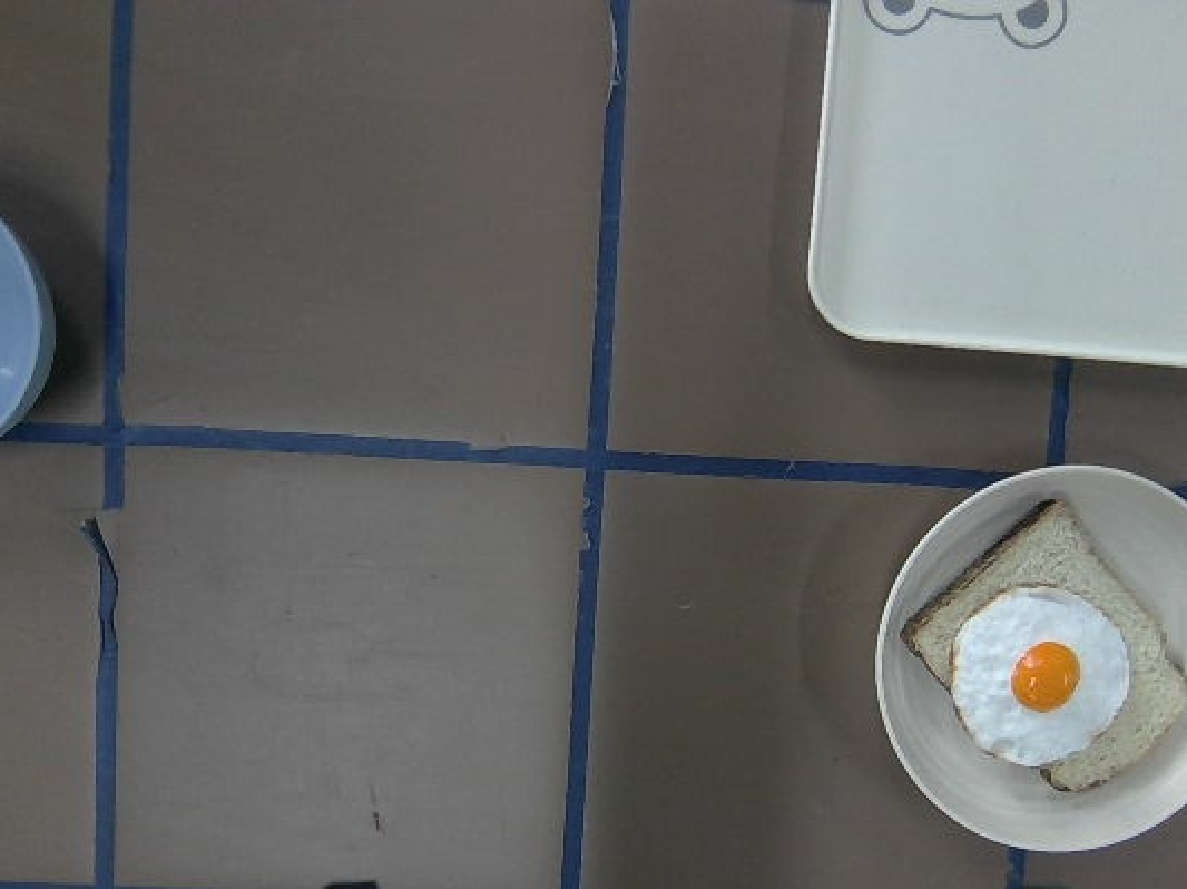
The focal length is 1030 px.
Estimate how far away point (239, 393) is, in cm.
51.8
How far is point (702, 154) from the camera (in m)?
0.519
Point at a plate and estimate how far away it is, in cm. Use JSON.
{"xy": [1159, 544], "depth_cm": 53.3}
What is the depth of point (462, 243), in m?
0.517
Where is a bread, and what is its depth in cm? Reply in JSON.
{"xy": [1050, 551], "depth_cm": 52.5}
